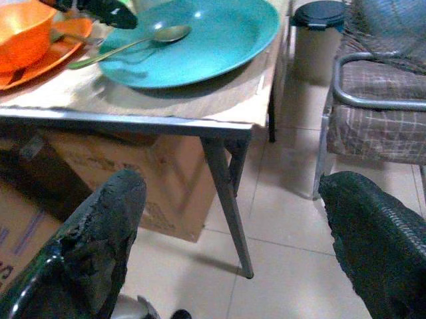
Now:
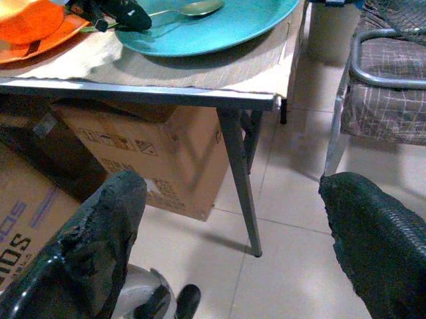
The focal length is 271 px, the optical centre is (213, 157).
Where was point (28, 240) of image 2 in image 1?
[11, 268]
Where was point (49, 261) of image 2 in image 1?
on the gripper
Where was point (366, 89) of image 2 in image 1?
[348, 110]
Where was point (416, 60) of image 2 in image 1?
[394, 81]
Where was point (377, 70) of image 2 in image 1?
[358, 91]
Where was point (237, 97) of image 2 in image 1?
[217, 127]
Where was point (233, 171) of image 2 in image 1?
[220, 195]
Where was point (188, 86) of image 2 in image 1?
[169, 115]
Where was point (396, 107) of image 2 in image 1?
[378, 127]
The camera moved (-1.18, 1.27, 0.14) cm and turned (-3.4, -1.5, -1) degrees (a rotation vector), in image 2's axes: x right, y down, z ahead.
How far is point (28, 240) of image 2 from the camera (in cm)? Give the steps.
In image 1: (11, 268)
Lens distortion: small
Without the rotation = (11, 268) rotated by (3.4, 1.5, 1) degrees = (24, 244)
Disparity in x = 24 - 28 = -4 px, too small to triangulate
Depth ≈ 77.1 cm
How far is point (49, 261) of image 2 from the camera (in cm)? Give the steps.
In image 1: it moves with the camera, so can't triangulate
Depth ≈ 5.7 cm
